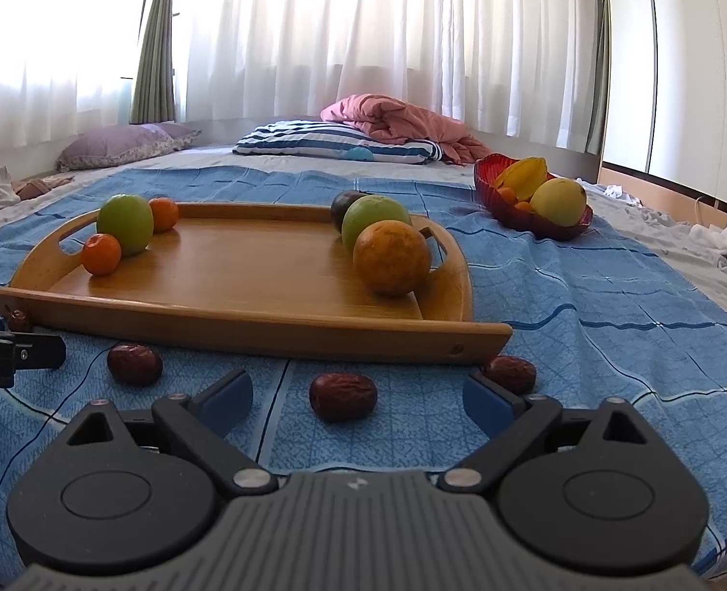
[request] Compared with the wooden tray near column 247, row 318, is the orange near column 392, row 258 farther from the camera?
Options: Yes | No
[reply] Yes
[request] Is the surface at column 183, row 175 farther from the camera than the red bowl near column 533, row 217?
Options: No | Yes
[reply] Yes
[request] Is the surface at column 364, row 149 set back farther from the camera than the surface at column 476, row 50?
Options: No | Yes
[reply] No
